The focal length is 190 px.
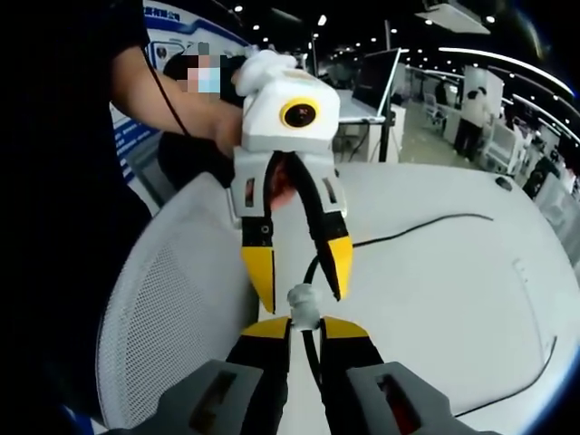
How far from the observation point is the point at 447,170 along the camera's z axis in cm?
51.7

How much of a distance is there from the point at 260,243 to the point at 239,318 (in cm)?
18.9

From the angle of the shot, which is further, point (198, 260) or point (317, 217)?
point (198, 260)

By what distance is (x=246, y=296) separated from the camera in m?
0.29

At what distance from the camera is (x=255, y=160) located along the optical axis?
0.480ft

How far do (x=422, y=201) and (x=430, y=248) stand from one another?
15.5 centimetres

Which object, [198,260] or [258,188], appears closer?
[258,188]

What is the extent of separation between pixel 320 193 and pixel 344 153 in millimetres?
2404

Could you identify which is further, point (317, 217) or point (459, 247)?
point (459, 247)

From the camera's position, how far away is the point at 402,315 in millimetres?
226

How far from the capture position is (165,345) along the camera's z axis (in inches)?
5.92

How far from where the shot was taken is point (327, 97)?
0.365ft

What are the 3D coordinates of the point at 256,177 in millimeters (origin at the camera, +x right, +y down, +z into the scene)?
(-33, -37, 143)

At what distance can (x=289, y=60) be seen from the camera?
0.12m

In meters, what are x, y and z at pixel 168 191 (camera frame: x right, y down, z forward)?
(-0.564, -0.145, 0.686)

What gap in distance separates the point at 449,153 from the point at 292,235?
3.36 meters

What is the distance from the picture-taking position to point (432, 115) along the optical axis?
289.5 cm

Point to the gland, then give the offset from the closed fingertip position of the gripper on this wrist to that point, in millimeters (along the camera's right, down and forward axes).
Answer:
(304,306), offset (0, -12, -16)
